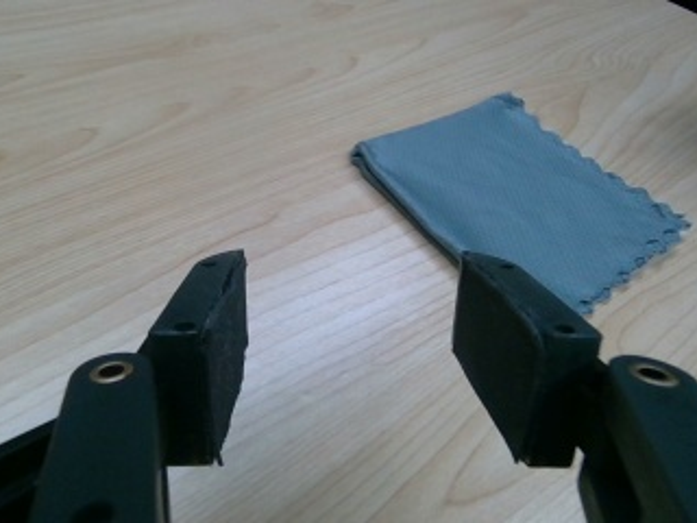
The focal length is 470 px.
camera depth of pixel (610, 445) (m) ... 0.068
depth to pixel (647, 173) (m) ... 0.278
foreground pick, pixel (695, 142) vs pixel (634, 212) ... pixel (634, 212)
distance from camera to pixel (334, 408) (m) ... 0.159
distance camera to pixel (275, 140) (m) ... 0.241
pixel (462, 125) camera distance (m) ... 0.270
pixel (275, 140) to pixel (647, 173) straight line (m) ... 0.208
